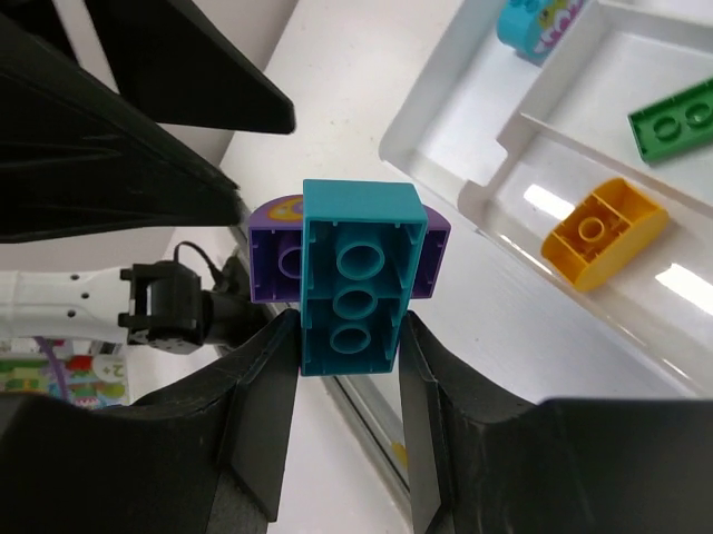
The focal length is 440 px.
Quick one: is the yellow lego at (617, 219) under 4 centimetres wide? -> nope
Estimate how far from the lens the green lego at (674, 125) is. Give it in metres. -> approximately 0.252 metres
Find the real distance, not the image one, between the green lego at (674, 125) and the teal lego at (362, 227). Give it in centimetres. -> approximately 24.0 centimetres
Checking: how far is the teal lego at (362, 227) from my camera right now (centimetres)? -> approximately 11.2 centimetres
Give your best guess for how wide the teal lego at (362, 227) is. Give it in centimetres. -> approximately 2.9 centimetres
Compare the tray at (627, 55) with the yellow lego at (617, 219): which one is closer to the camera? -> the yellow lego
